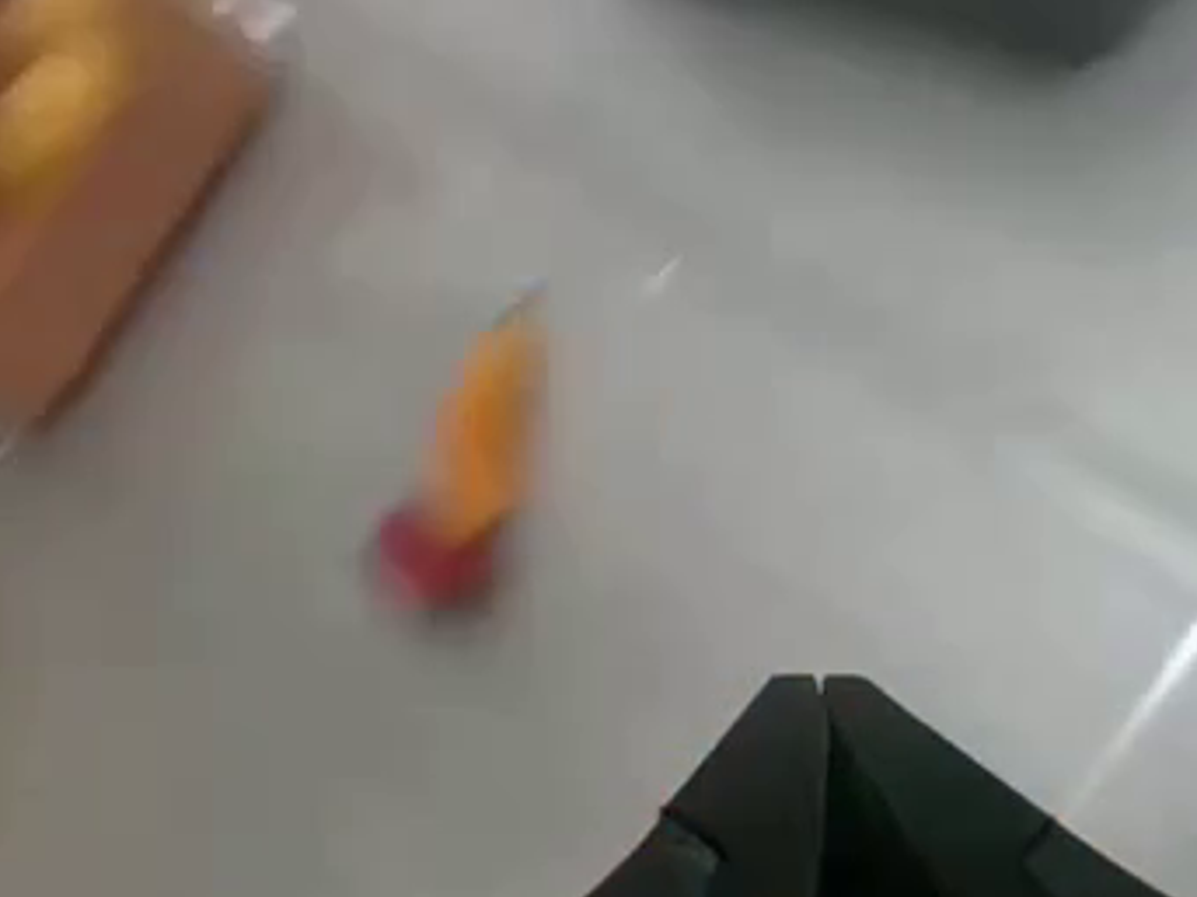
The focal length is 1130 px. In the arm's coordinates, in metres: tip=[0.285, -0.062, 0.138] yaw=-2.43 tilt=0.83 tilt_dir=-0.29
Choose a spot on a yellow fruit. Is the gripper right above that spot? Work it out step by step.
Yellow fruit: at (54, 109)
Going straight down, the gripper lands at: (1129, 799)
Offset right in the image ≈ -0.327 m
Offset up in the image ≈ 0.247 m
Image right, in the arm's axes = (cos(yaw), sin(yaw)) = (cos(-2.43), sin(-2.43)) = (-0.757, -0.653)
Image up, in the arm's axes = (-sin(yaw), cos(yaw)) = (0.653, -0.757)
Move = offset right × image right + offset up × image up = -0.327 × (-0.757, -0.653) + 0.247 × (0.653, -0.757) = (0.409, 0.027) m
Target = tip + move = (0.285, -0.062) + (0.409, 0.027) = (0.694, -0.035) m
Length of the move = √(0.409² + 0.027²) = 0.410 m
Lined up (within 0.02 m)? 0.410 ≥ 0.02, so no
